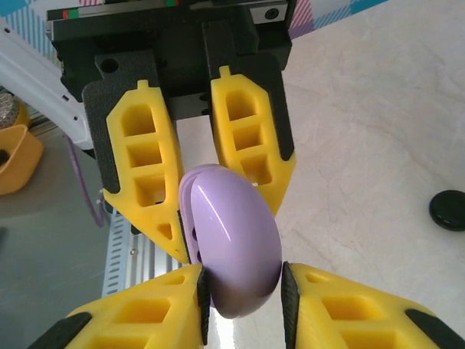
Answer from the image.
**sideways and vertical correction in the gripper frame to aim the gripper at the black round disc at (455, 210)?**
It's 23.8 cm right and 12.0 cm down.

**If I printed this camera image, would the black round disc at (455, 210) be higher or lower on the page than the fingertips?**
In the camera image, the black round disc at (455, 210) appears higher than the fingertips.

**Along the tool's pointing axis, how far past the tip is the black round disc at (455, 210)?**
I'd say 21.2 cm.

